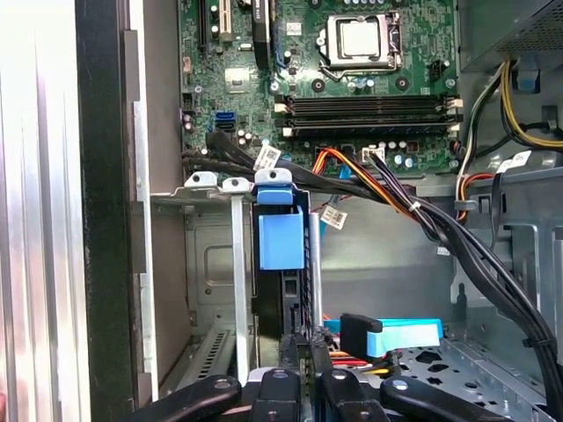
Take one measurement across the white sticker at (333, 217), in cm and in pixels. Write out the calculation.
True span ≈ 1.8 cm
Opposite edges: (322, 212), (344, 222)
Span in pixels = √((344 − 322)² + (222 − 212)²) = 24 px
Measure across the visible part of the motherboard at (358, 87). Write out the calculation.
True span ≈ 24.3 cm
Opposite edges: (182, 87), (456, 87)
Span in pixels = 456 − 182 = 274 px
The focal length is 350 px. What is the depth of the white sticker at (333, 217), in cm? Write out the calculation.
Distance from the camera = focal length × true span / span in pixels = 350 × 1.8 / 24 = 26.2 cm
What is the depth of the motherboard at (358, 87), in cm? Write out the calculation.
Distance from the camera = focal length × true span / span in pixels = 350 × 24.3 / 274 = 31.0 cm
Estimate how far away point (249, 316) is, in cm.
16.9
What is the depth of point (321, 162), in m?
0.270
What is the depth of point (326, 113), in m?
0.297
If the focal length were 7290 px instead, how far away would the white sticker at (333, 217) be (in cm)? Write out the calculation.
Distance from the camera = focal length × true span / span in pixels = 7290 × 1.8 / 24 = 546.8 cm
